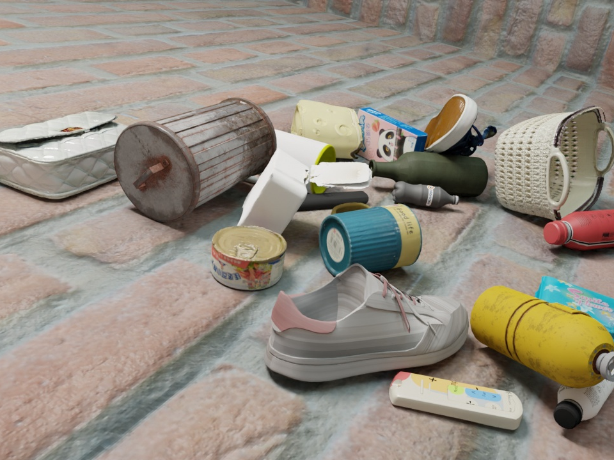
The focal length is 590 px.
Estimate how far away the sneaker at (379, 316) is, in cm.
59.1
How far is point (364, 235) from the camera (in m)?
0.710
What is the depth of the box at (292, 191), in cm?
76.8
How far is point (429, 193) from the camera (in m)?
0.949
